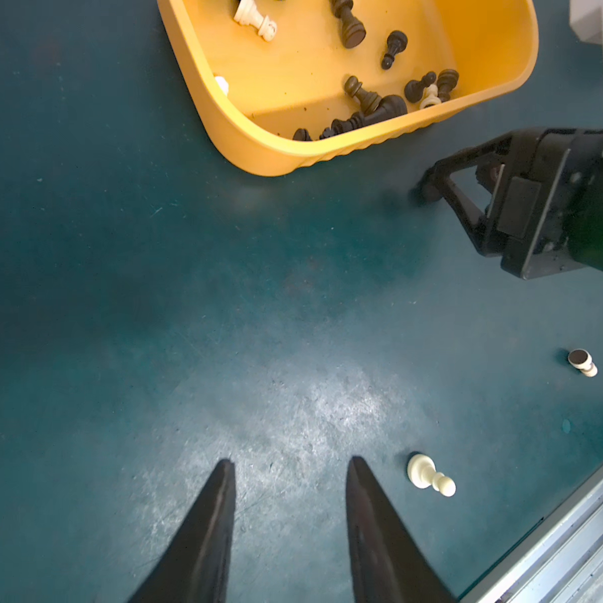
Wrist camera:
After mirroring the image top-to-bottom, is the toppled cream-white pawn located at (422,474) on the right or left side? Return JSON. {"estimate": "right"}
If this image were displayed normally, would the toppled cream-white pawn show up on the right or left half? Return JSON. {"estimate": "right"}
